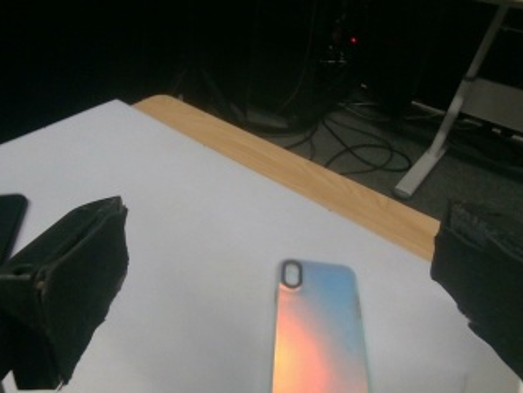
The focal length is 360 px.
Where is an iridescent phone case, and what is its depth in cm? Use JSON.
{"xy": [317, 326], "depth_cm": 30.1}
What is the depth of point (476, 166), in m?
1.624
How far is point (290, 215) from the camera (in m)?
0.404
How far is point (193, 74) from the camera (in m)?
1.557
